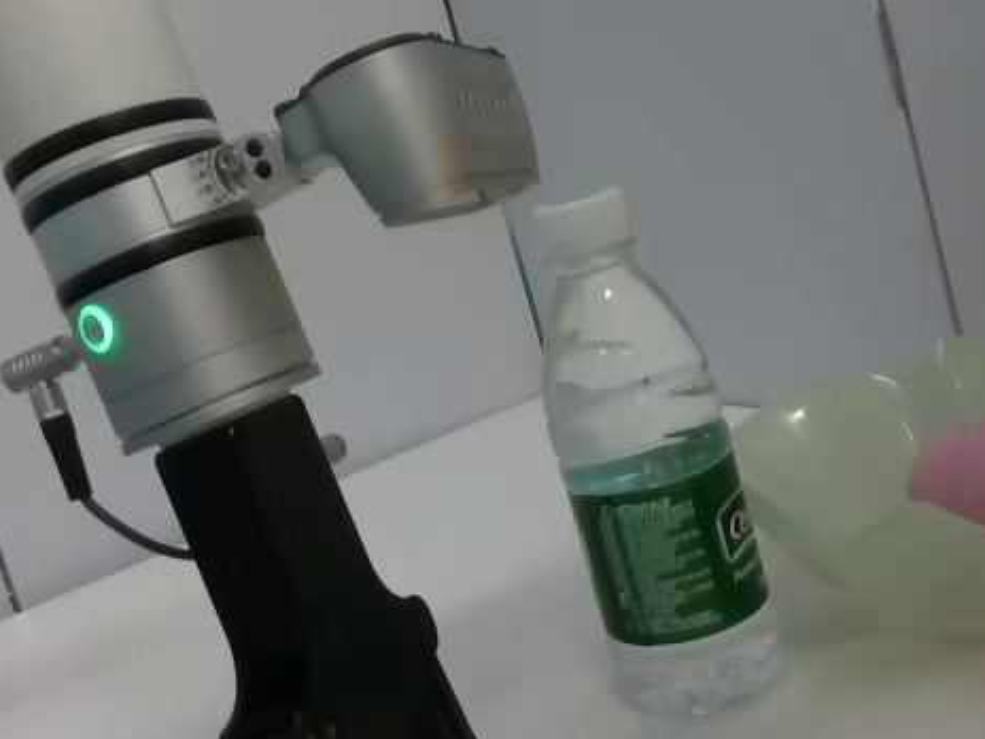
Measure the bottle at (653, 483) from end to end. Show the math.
Actual size ~ 17.5 cm
Endpoints: (575, 201), (716, 708)
Size in the image = sqrt((716 - 575)**2 + (708 - 201)**2) = 526 px
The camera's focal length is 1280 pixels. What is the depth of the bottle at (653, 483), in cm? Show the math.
Distance from the camera = focal length * actual size / size in the image = 1280 * 17.5 / 526 = 42.6 cm
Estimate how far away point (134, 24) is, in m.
0.35
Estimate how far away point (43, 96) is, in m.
0.34
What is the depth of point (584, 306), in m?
0.43
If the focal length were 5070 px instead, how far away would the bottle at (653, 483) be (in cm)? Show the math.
Distance from the camera = focal length * actual size / size in the image = 5070 * 17.5 / 526 = 168.7 cm
